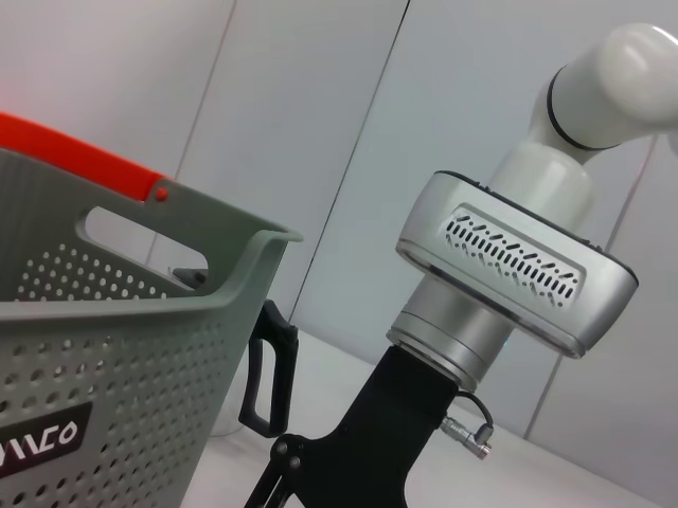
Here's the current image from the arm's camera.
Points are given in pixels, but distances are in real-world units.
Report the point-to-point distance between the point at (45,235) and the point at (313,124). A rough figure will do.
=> About 47 cm.
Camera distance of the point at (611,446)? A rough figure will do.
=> About 84 cm.
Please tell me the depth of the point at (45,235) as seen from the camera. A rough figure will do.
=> About 47 cm.
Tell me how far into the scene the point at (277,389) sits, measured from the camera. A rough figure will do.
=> About 52 cm.
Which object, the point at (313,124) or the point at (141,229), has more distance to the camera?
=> The point at (313,124).
